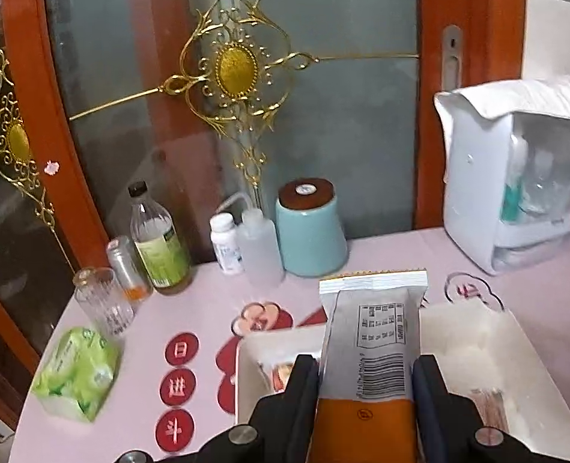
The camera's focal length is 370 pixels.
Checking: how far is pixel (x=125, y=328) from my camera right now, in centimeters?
The depth is 56.1 centimeters.
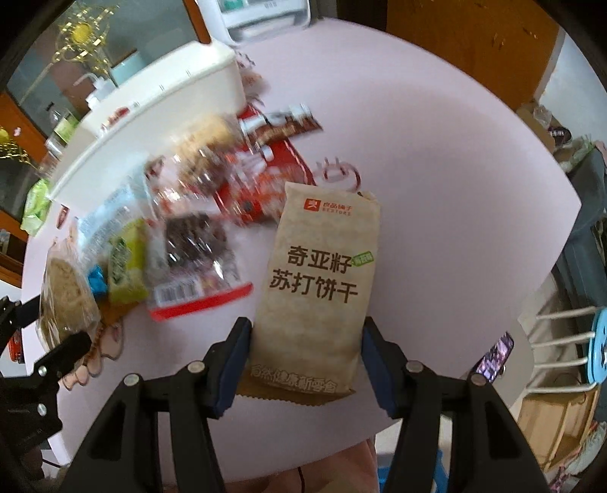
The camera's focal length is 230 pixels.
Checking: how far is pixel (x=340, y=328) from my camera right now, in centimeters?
The depth is 10.8 centimeters.
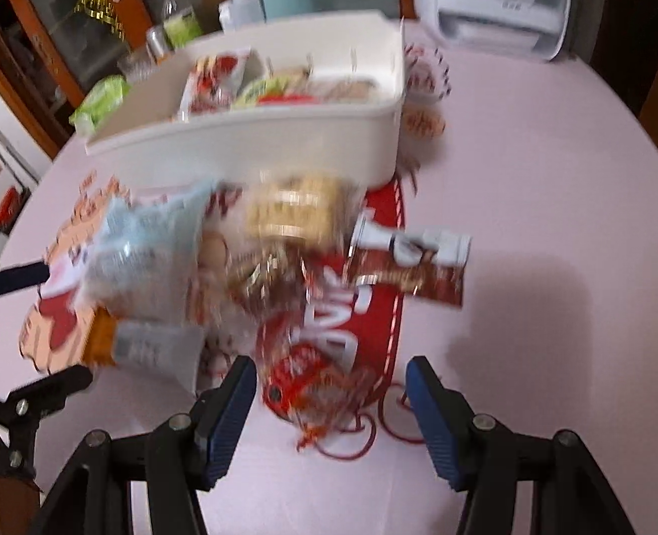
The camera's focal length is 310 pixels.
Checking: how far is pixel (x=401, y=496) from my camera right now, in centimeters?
The depth is 13.6 centimeters.
